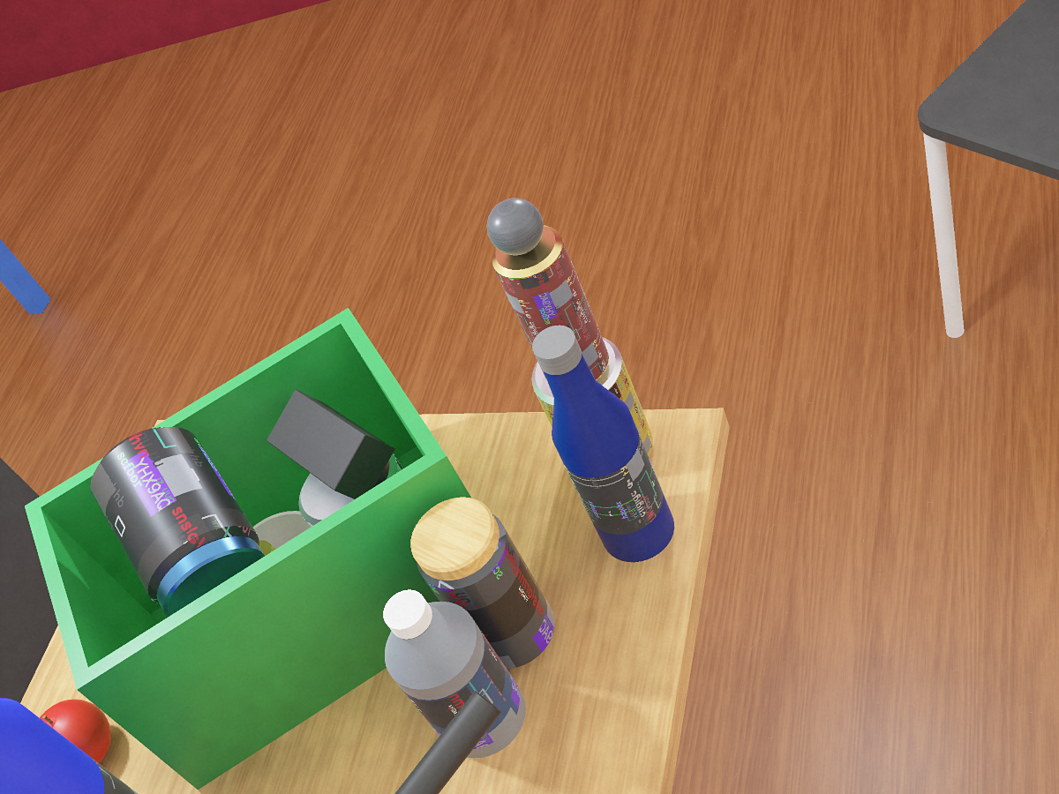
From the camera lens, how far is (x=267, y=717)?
100.4cm

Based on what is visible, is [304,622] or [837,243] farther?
[837,243]

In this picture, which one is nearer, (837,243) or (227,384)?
(227,384)

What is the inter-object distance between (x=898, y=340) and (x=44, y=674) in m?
1.495

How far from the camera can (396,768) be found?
3.193 ft

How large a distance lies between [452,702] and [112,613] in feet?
1.035

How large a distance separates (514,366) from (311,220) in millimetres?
744

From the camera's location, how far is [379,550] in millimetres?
950

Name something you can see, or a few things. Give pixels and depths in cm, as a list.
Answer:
- jar (173, 515): 92.7 cm

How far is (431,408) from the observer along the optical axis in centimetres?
240.0

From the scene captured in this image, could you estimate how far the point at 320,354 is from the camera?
106.2cm

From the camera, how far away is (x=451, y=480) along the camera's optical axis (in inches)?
37.06

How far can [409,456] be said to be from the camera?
3.831 feet

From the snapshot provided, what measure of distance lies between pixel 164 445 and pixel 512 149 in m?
1.960

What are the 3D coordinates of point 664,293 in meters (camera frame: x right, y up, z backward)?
(0.250, 0.191, -2.401)

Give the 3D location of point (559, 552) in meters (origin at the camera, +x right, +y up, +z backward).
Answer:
(0.025, -0.126, -1.052)

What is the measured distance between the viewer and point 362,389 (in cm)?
110.4

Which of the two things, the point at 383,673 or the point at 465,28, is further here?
the point at 465,28
